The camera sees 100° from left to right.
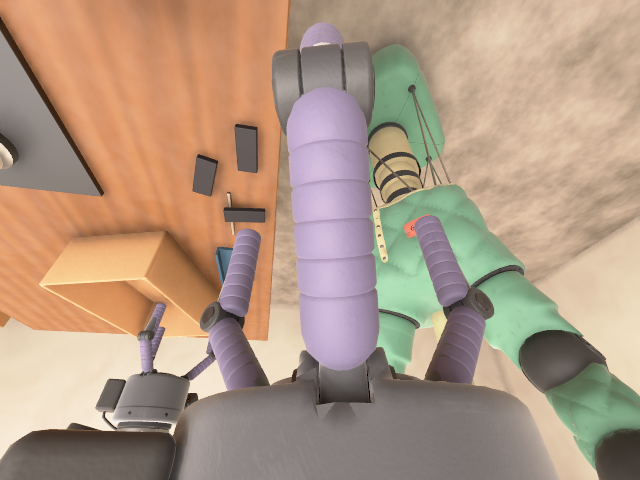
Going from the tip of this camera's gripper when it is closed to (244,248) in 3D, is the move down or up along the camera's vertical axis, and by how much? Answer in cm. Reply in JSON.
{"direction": "down", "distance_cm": 3.0}

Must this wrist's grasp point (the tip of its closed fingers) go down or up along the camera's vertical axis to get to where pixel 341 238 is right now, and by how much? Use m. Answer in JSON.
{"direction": "down", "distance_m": 0.025}

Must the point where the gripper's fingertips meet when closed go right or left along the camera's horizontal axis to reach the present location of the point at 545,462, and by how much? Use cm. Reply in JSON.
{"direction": "right", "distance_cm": 3.0}

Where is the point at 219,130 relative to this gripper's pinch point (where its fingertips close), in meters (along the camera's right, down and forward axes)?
(-0.170, -0.154, 0.307)

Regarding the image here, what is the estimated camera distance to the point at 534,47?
1.073 m

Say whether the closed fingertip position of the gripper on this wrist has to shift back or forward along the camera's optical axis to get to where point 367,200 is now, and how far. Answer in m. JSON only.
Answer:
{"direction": "back", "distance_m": 0.087}

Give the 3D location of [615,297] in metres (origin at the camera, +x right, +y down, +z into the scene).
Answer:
(2.127, 0.414, 1.929)

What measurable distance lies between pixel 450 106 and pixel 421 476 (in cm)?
150.6

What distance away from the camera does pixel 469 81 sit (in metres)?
1.169

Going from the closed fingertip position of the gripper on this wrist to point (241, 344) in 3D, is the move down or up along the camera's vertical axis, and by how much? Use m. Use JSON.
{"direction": "down", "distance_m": 0.067}

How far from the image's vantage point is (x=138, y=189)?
1.744ft

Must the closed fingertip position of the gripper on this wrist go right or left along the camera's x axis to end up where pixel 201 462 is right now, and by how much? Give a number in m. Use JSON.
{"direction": "left", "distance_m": 0.024}

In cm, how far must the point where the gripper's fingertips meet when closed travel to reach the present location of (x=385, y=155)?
93.7

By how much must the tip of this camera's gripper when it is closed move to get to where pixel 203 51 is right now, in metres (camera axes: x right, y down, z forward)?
(-0.159, -0.222, 0.222)

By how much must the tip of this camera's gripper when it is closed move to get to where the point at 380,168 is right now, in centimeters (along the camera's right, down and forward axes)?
(21.6, -23.7, 85.2)

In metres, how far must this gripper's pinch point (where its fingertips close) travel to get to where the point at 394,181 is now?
0.846

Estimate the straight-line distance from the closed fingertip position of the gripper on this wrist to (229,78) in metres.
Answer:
0.346

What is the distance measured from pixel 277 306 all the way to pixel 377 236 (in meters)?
2.341

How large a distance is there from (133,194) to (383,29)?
1059mm

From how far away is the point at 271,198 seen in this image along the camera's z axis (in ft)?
1.816
